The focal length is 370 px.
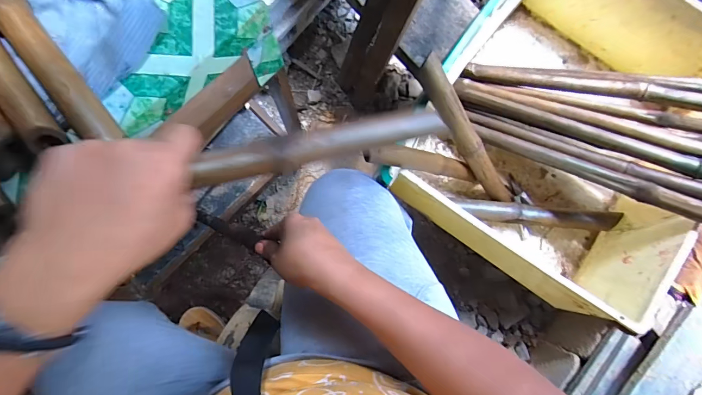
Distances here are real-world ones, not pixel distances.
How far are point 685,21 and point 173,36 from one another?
801mm

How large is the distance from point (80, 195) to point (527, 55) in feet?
2.657

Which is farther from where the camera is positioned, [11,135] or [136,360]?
[136,360]

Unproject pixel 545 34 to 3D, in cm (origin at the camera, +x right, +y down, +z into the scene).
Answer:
(41.1, -34.5, 77.3)

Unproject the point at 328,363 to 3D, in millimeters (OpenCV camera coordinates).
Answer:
(-24, 176, 390)

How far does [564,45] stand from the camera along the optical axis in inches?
30.43

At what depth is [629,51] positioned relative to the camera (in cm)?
72.5

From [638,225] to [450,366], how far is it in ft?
1.710

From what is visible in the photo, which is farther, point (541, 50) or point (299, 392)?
point (541, 50)

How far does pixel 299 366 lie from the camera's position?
0.384 metres

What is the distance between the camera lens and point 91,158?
22.8 cm

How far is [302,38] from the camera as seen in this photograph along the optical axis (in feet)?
3.320

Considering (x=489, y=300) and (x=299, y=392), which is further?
(x=489, y=300)

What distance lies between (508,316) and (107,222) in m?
0.945

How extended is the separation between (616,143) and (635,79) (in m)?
0.129

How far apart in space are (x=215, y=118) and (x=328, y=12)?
2.232 ft

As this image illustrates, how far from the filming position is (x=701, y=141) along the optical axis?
558mm

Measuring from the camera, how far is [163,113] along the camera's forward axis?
390 mm

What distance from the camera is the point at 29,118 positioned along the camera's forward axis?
0.316 m

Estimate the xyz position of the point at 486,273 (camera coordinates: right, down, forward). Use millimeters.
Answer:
(350, 195, 944)

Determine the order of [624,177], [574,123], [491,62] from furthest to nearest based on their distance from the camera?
1. [491,62]
2. [574,123]
3. [624,177]

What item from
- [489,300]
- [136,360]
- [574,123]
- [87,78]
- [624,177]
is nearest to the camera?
[87,78]

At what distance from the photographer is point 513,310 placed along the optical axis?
36.84 inches
